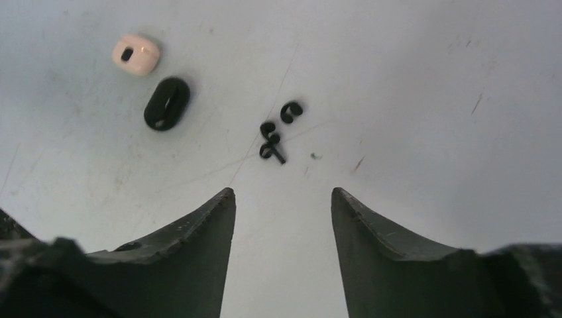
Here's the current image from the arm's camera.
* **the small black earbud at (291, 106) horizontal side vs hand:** right
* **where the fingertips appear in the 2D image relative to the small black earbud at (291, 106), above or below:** below
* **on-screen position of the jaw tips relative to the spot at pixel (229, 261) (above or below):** above
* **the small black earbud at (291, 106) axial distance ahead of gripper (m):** 0.162
